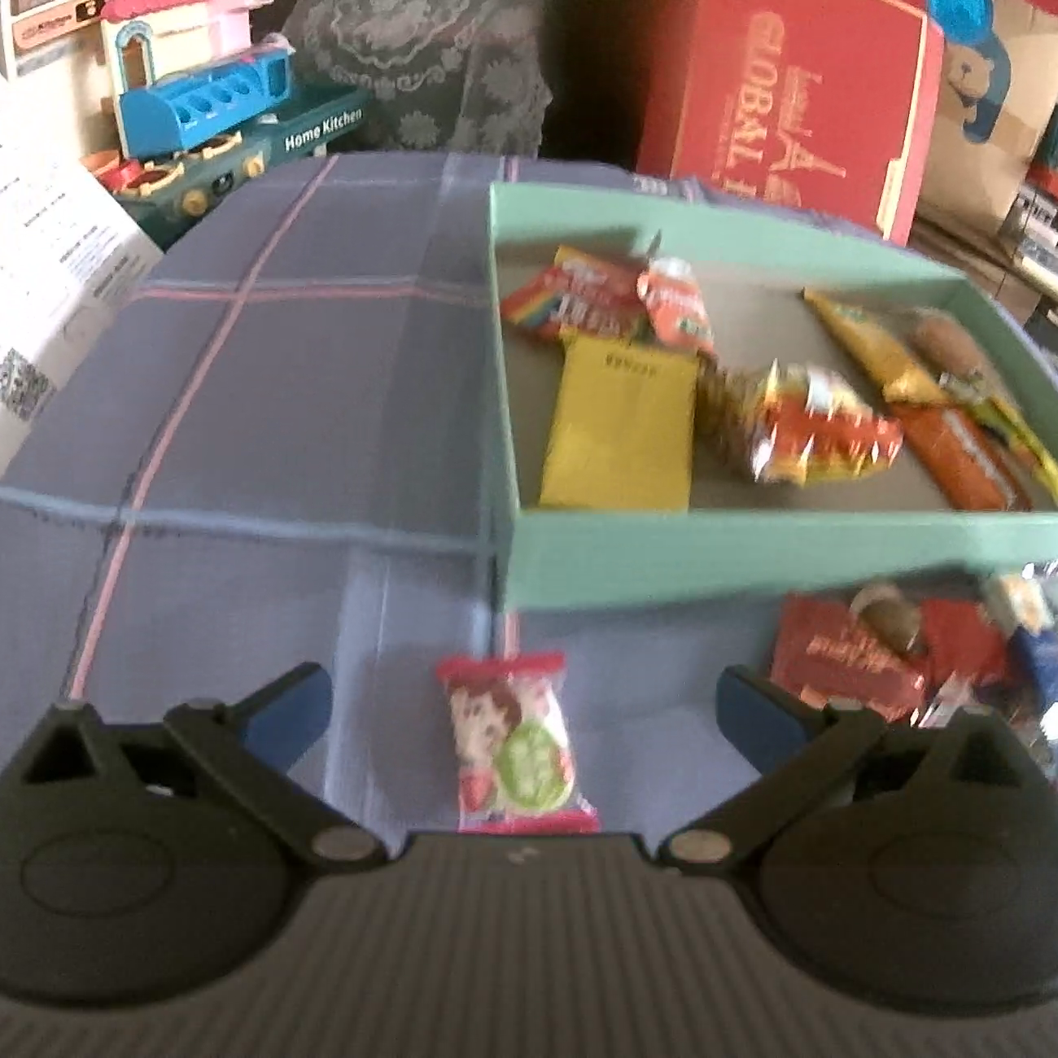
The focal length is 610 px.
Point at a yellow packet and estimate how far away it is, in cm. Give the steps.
Position in the image: (625, 409)
Edge pixels: (553, 419), (692, 429)
Span in the image = √((692 - 553)² + (429 - 419)²) = 139 px
Real span ≈ 5.9 cm
Distance from the camera = focal length × real span / span in the image = 610 × 5.9 / 139 = 25.9 cm
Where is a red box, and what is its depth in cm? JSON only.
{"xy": [806, 104], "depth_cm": 50.0}
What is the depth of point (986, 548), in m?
0.221
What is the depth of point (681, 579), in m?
0.211
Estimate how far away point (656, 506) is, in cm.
22.6
